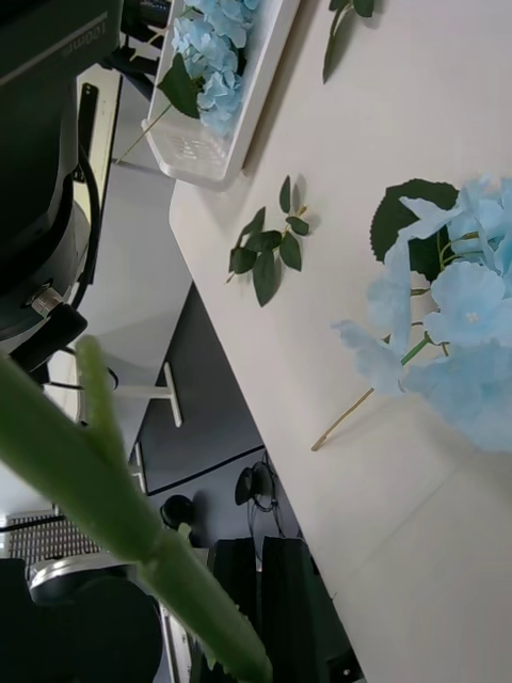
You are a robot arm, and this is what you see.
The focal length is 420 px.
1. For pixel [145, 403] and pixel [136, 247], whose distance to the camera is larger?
pixel [145, 403]
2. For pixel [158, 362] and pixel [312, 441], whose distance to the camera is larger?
pixel [158, 362]
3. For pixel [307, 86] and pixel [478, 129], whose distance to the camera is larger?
pixel [307, 86]
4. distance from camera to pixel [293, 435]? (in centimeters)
48.0
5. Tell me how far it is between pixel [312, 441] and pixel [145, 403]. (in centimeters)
363.4
